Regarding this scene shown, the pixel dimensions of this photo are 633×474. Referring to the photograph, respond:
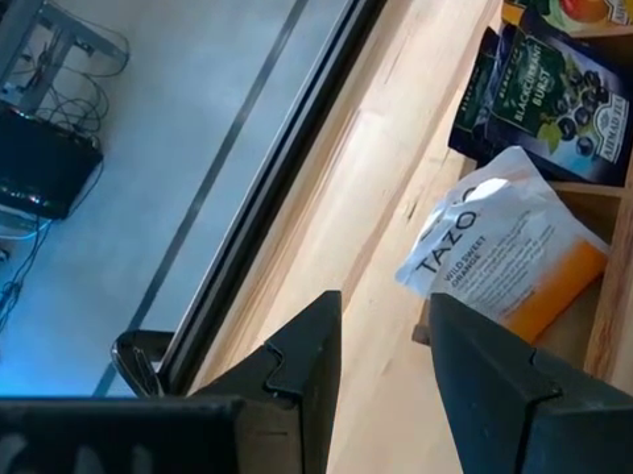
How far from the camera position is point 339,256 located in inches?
11.79

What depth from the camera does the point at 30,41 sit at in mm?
2574

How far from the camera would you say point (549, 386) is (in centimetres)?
5.9

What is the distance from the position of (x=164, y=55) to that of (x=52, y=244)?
49.41 inches

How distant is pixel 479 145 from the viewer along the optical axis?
0.629ft

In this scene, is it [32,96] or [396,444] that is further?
[32,96]

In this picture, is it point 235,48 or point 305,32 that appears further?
point 235,48

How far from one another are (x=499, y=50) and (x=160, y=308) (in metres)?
1.84

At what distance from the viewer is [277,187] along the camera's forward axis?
1.118ft

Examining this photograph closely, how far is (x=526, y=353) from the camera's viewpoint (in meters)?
0.07

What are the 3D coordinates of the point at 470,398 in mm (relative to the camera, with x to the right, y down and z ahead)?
(29, 30, 78)

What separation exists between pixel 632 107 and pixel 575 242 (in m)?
0.07

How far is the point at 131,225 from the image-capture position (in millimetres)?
2158

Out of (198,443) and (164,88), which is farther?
(164,88)

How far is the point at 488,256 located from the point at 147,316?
1904mm

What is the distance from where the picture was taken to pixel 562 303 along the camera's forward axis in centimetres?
19.4

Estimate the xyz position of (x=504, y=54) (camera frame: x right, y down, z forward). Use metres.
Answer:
(0.089, -0.087, 0.196)

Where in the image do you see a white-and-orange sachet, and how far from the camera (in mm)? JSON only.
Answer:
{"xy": [501, 257], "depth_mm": 184}
